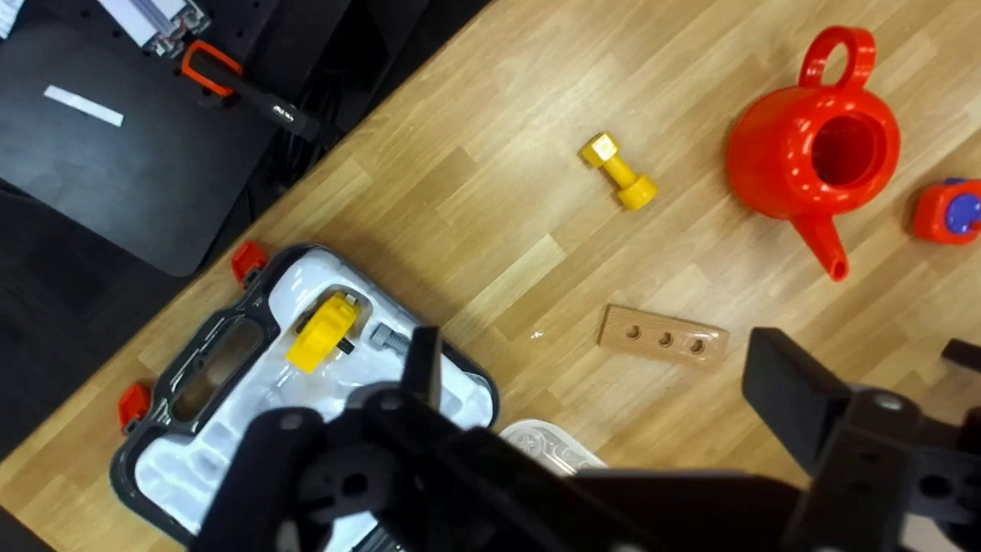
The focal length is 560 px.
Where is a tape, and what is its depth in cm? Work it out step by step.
Position in the image: (322, 331)
Endpoints: (296, 366), (355, 302)
Apparent size = sqrt((355 - 296)^2 + (366 - 302)^2) = 87 px
True size ≈ 6.7 cm
Depth = focal length * true size / apparent size = 560 * 6.7 / 87 = 43.1 cm
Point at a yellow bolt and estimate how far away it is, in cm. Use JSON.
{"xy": [621, 172], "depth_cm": 46.6}
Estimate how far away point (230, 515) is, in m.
0.085
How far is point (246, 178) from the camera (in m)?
0.457
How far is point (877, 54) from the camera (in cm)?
47.9
